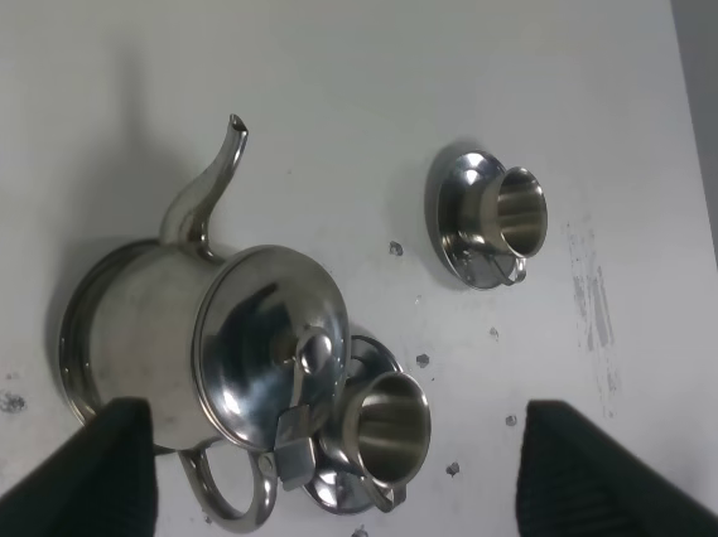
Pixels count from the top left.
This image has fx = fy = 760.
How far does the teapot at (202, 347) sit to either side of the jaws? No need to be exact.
Left by 4 cm
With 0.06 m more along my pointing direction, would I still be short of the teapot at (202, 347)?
Yes
